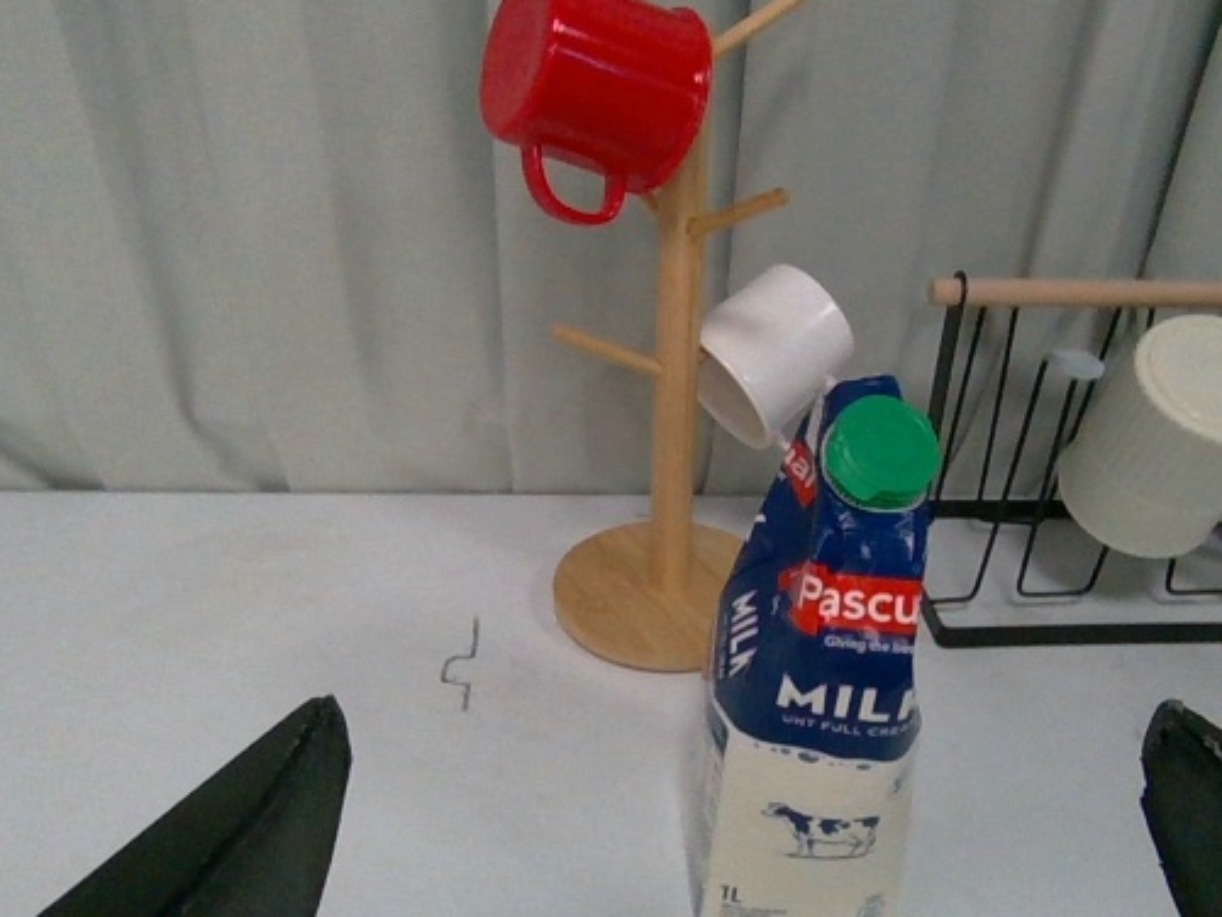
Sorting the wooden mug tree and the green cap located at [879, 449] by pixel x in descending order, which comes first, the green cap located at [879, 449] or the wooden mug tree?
the green cap

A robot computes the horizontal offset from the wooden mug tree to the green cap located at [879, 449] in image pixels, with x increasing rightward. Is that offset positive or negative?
positive

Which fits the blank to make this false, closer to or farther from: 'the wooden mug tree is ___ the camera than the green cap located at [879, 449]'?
closer to

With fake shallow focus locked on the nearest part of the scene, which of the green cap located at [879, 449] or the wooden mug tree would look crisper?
the green cap

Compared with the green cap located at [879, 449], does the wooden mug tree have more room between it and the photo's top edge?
yes

